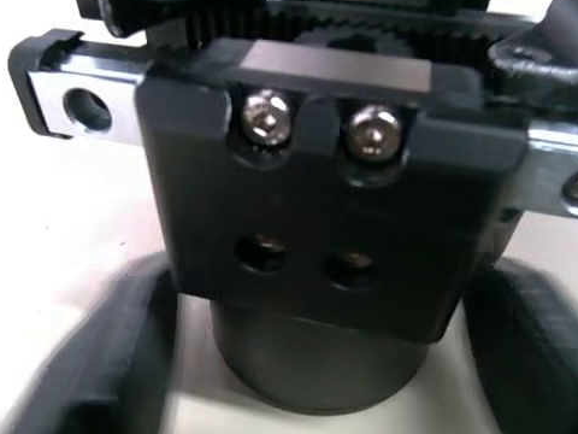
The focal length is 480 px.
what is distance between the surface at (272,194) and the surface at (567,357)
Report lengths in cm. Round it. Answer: 4
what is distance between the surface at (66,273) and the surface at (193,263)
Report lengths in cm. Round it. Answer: 6
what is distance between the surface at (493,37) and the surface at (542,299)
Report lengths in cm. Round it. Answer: 4
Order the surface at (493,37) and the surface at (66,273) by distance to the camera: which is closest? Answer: surface at (493,37)
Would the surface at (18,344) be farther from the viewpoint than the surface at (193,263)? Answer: Yes
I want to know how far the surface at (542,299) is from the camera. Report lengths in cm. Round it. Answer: 7
